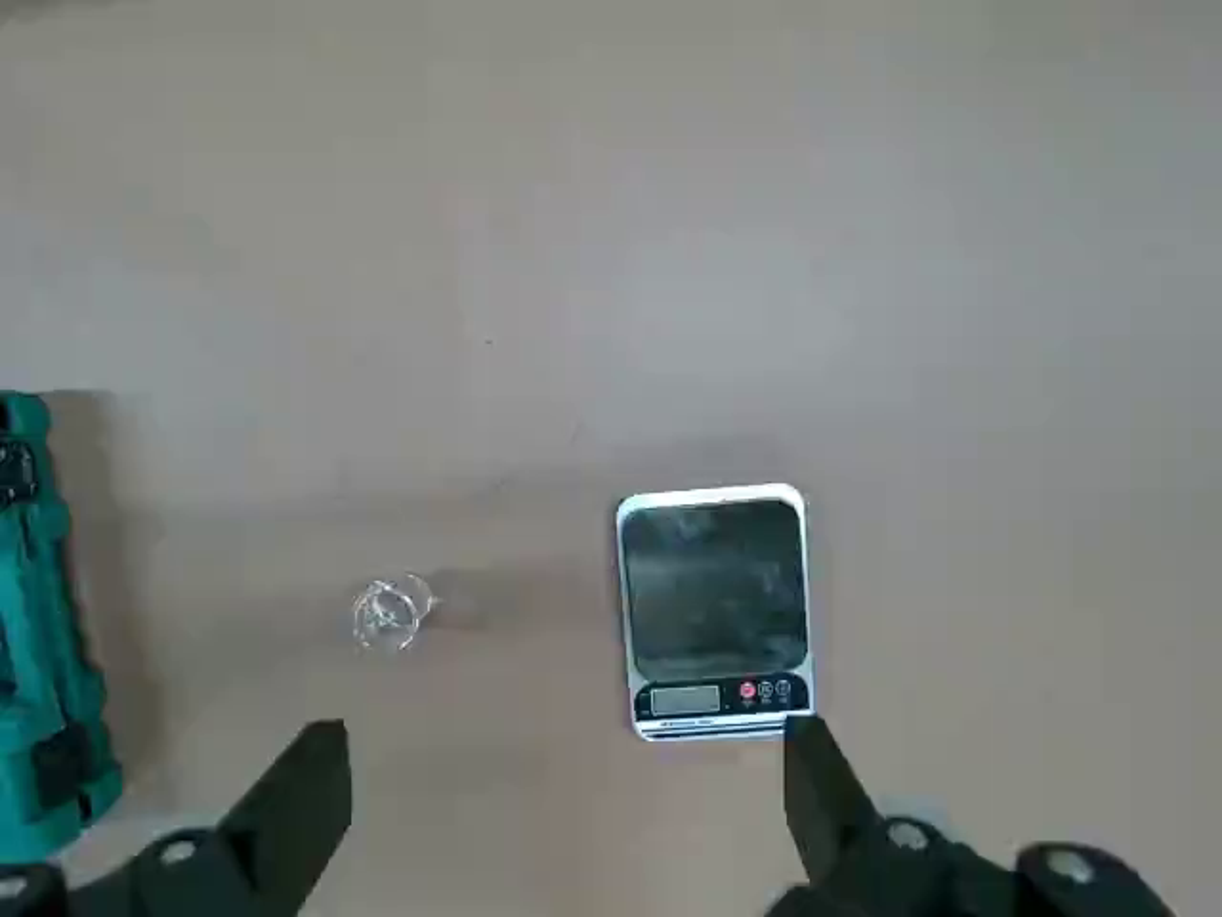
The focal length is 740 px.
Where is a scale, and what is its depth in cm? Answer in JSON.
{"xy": [715, 581], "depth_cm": 57.9}
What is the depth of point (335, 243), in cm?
57.5
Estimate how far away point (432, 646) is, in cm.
60.9
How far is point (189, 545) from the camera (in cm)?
60.1
